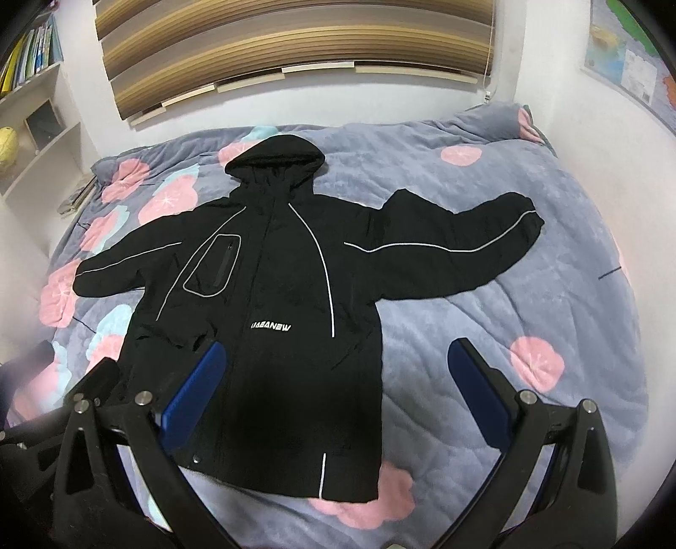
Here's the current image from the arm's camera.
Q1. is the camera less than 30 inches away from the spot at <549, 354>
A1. Yep

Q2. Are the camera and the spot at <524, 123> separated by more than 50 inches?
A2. Nope

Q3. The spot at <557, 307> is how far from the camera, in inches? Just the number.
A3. 14.1

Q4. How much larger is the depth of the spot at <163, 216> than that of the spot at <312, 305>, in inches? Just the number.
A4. 6.7

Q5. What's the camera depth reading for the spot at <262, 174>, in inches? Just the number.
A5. 26.1

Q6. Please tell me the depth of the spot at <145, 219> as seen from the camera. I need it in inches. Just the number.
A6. 24.9

